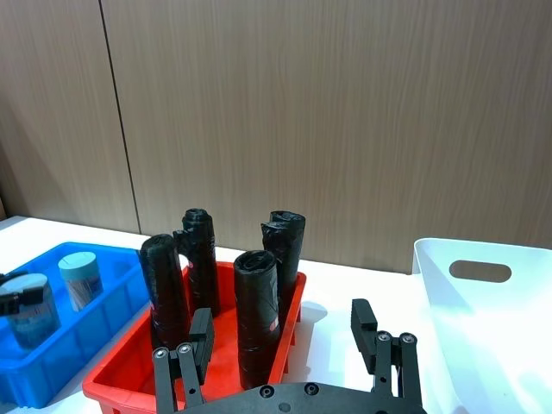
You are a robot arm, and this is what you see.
| farthest of point (354, 265) and point (519, 83) | point (354, 265) |
| point (208, 258) depth | 46 cm |
| camera range to point (497, 52) | 45 cm |
| point (99, 80) z distance from camera | 66 cm |
| point (99, 80) to point (354, 265) straight line | 61 cm |
| line length point (472, 201) to point (519, 83) | 17 cm |
| point (330, 118) depth value | 55 cm |
| point (472, 201) camera range | 52 cm |
